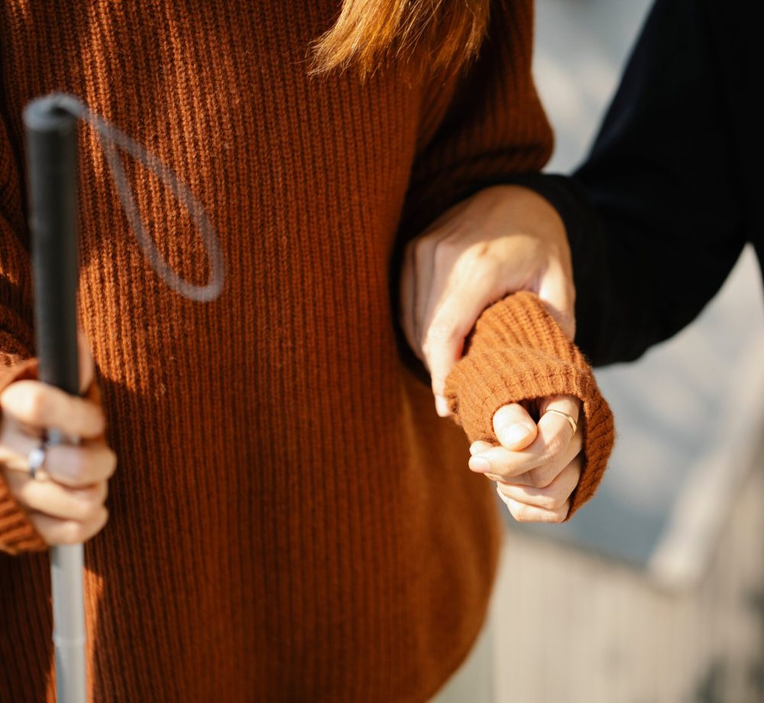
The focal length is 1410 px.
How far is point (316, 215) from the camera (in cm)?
123.9
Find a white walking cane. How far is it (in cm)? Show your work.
Location: (60, 304)
Edges: (69, 698), (88, 111)
Size in pixels = √((88 - 69)² + (698 - 111)²) = 587 px
Physical size ≈ 40.4 cm
Distance from the camera = focal length · physical size / size in pixels = 1410 · 40.4 / 587 = 97.0 cm
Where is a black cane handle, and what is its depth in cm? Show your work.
Location: (53, 238)
Edges: (49, 98), (63, 389)
Size in pixels = √((63 - 49)² + (389 - 98)²) = 291 px
Physical size ≈ 19.3 cm
Distance from the camera = focal length · physical size / size in pixels = 1410 · 19.3 / 291 = 93.5 cm
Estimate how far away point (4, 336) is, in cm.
112.6
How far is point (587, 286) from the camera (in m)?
1.382
